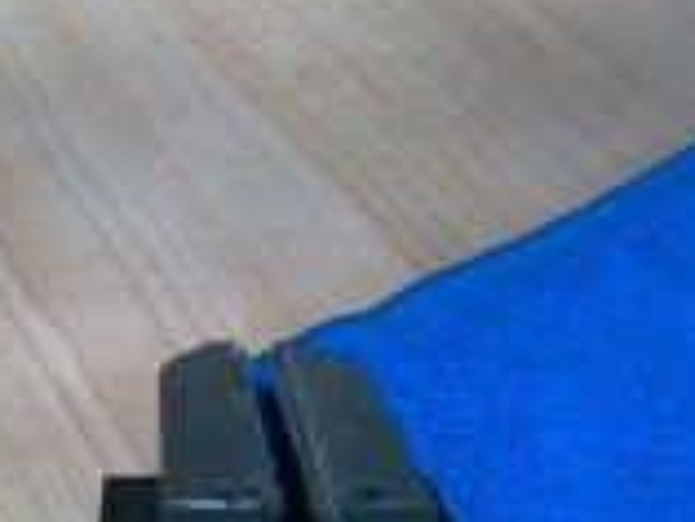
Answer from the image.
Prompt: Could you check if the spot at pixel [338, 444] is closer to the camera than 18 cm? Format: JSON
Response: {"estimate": true}

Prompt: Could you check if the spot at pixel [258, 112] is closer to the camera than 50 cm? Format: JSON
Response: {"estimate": true}

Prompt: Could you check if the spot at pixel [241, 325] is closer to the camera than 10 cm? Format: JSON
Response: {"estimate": false}

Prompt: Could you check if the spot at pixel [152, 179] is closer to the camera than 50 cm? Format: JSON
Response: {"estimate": true}

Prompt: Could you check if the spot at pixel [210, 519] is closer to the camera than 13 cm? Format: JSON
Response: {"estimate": true}

